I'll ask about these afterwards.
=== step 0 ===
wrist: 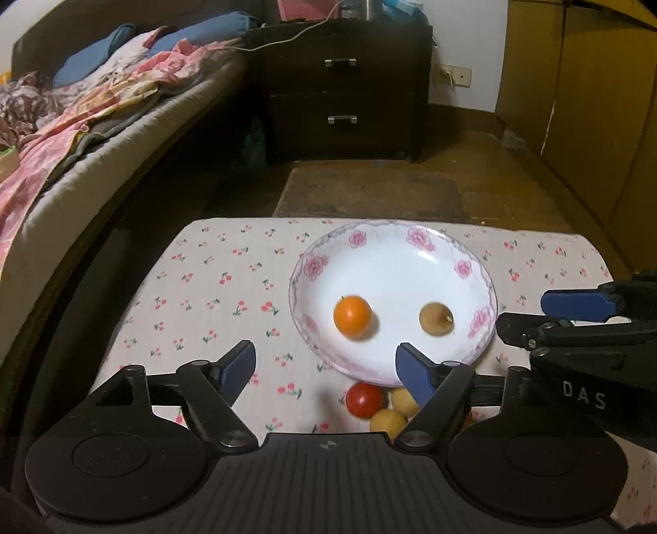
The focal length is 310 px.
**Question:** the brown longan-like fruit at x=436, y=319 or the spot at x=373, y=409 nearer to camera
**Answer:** spot at x=373, y=409

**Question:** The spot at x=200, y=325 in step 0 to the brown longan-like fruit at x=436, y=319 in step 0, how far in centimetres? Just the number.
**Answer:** 21.7

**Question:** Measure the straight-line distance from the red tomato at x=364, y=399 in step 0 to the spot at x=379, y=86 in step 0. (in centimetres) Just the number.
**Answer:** 91.7

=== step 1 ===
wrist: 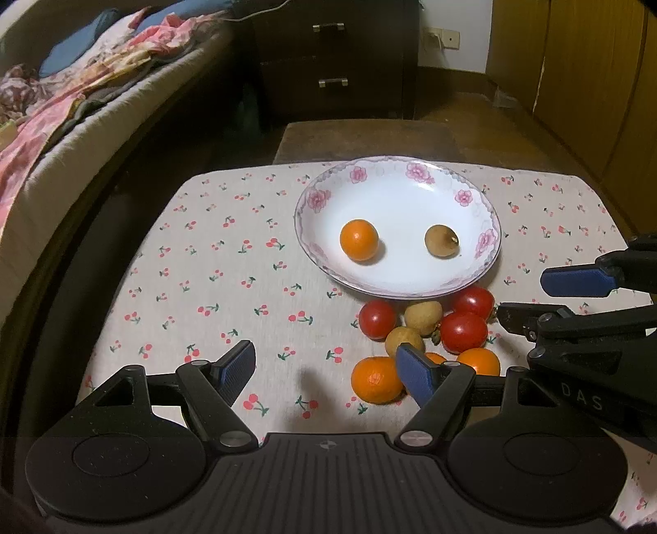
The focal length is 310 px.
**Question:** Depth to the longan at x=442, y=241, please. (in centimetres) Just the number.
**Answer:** 24.4

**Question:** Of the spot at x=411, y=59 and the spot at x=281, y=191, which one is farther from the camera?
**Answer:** spot at x=411, y=59

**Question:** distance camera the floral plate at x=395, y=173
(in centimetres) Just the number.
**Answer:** 31.8

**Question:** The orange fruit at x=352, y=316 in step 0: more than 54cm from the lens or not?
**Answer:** Nope

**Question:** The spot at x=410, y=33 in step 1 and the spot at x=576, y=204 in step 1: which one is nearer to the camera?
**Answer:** spot at x=576, y=204 in step 1

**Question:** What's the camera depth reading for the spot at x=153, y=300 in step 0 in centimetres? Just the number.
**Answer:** 29.9

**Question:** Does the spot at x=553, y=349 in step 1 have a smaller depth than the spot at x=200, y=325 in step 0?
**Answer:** Yep

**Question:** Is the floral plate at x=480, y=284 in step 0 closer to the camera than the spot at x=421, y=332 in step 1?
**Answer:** Nope

